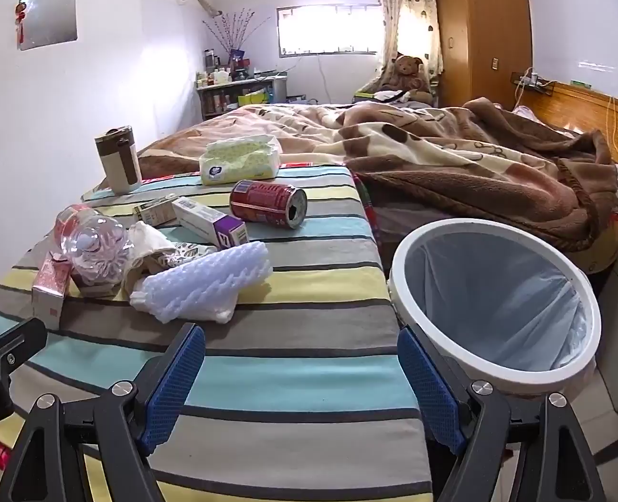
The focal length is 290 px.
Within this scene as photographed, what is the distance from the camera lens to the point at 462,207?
540 mm

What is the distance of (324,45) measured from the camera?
223.5 centimetres

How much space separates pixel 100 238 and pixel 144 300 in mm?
65

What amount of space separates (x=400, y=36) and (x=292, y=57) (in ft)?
3.35

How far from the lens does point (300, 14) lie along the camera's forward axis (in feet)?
6.78

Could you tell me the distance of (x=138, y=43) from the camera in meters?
1.33

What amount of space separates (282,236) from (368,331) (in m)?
0.16

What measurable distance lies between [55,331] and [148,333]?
0.12m

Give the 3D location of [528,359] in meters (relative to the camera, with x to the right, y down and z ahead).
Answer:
(0.268, 0.131, 0.265)

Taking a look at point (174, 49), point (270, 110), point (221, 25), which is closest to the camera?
point (270, 110)

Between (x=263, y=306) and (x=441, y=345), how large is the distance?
5.71 inches

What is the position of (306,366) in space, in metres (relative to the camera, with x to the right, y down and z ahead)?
(-0.001, 0.079, 0.192)

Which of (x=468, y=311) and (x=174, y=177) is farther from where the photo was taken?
(x=174, y=177)

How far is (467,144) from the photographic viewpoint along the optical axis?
2.698 ft

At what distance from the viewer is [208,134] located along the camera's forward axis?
3.127 feet

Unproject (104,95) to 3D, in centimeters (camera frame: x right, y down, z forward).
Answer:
(-114.7, -88.8, 118.7)

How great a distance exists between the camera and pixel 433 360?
8.5 centimetres

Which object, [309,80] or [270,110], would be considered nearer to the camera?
[270,110]

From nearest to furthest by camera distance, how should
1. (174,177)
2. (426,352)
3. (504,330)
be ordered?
(426,352)
(504,330)
(174,177)

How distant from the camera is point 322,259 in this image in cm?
29.5

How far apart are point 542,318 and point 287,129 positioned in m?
1.04

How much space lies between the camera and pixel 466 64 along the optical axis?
60.13 inches

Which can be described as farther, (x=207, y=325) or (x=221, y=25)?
(x=221, y=25)
